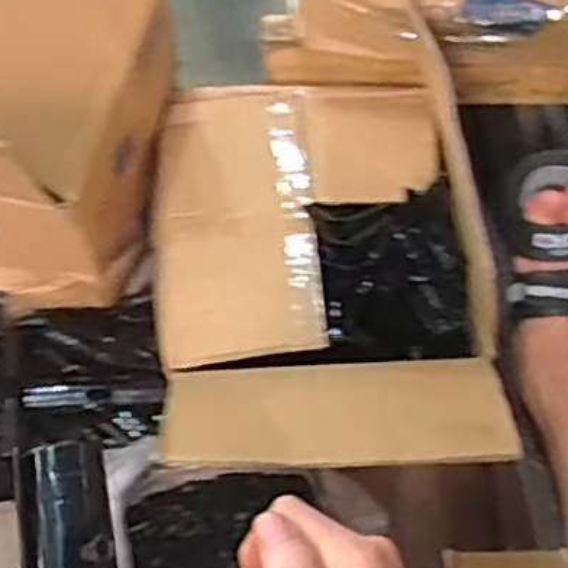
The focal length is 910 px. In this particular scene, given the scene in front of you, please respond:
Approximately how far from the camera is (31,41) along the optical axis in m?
0.72

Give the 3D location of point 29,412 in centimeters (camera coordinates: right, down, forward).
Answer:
(-23.5, 11.9, 86.0)

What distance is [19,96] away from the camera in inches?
27.98

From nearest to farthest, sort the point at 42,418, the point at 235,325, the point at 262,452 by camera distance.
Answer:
the point at 262,452
the point at 235,325
the point at 42,418

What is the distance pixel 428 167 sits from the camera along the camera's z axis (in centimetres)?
92.0

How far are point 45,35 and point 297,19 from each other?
28.3cm

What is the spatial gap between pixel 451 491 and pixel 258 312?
24.4cm

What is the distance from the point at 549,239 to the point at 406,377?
0.18 metres

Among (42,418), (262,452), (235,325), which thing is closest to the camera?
(262,452)

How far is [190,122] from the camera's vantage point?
35.95 inches

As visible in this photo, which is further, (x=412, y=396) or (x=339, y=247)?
(x=339, y=247)

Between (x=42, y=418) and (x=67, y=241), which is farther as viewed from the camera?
(x=42, y=418)

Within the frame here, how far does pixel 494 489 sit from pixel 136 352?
0.36m

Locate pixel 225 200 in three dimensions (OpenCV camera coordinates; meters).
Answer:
(-0.055, -0.078, 0.866)

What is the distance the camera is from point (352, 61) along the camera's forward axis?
35.83 inches

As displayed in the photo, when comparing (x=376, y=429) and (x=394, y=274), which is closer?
(x=376, y=429)

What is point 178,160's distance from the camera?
2.943ft

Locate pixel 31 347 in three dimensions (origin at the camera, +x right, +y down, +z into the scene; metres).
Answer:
(-0.245, 0.061, 0.901)

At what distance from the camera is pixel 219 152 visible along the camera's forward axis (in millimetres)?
892

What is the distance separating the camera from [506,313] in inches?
31.09

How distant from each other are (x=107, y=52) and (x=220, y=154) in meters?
0.16

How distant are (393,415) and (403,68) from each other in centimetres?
36.6

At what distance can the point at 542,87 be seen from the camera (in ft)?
3.19
